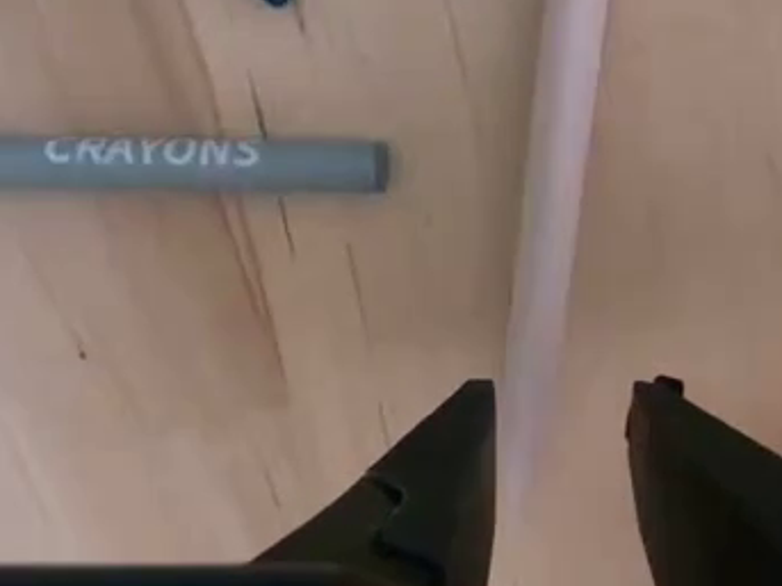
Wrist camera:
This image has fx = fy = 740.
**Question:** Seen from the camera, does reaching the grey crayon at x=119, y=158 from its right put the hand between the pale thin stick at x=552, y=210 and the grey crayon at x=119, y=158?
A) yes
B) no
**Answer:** A)

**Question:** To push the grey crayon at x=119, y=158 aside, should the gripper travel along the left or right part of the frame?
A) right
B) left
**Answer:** B)

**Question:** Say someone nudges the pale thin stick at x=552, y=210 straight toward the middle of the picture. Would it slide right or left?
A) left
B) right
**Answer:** A)

